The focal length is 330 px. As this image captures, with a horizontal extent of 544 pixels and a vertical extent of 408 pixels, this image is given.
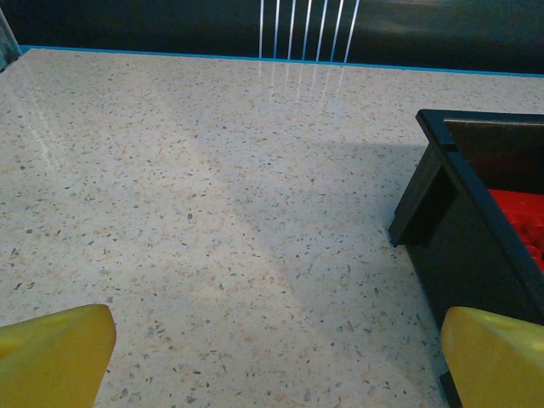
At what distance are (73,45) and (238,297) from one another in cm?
41.1

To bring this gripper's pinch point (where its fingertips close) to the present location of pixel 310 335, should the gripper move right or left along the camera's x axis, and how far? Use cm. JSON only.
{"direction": "right", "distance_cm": 1.9}

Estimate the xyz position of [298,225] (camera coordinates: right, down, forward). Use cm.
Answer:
(1.8, 1.5, 22.2)

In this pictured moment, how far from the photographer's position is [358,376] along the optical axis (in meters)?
0.160

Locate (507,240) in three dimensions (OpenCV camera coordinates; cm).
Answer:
(8.8, 1.4, 12.2)

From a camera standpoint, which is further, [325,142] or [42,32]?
[42,32]

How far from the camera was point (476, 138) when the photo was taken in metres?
0.185

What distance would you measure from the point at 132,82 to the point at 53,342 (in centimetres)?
32.5

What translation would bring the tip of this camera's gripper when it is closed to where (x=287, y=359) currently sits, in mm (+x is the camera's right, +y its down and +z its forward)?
(7, 43, 70)

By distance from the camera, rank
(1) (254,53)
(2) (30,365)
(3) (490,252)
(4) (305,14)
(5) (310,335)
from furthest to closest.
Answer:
(1) (254,53)
(4) (305,14)
(5) (310,335)
(3) (490,252)
(2) (30,365)

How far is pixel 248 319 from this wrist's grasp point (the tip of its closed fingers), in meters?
0.089

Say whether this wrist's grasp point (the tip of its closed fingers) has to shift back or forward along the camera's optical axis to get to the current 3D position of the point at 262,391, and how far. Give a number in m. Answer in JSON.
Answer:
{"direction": "forward", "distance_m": 0.060}

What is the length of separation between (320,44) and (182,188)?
28.6 cm

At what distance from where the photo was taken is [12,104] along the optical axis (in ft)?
0.981

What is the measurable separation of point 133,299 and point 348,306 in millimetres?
119

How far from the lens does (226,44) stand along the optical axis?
41.4 centimetres

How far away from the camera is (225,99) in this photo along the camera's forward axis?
12.85 inches

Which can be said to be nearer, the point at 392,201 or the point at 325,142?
the point at 392,201

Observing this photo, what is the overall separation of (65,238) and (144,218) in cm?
4.7

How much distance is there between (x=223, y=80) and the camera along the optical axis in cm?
35.2

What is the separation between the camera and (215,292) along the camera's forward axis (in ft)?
0.607

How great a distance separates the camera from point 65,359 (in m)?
0.074

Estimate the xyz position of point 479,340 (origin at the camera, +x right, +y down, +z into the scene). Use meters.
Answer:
(0.049, 0.032, 0.077)

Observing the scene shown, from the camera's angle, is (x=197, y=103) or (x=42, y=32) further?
(x=42, y=32)

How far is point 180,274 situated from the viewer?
0.629ft

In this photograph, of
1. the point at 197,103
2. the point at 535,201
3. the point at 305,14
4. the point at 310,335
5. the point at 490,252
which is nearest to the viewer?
the point at 490,252

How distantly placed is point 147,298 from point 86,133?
170 mm
